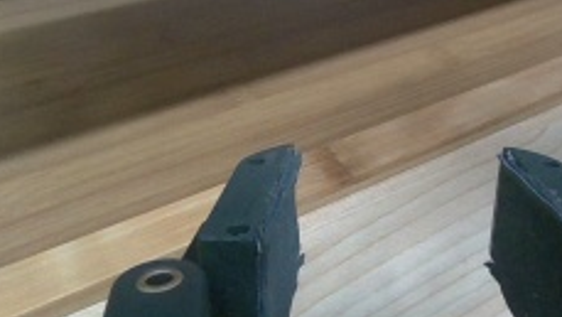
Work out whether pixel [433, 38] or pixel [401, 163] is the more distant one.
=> pixel [433, 38]
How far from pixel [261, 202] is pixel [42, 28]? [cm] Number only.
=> 24.6
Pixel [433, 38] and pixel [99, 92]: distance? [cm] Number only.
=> 16.6
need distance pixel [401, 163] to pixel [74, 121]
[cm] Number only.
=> 13.8
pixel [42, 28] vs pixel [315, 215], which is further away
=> pixel [42, 28]
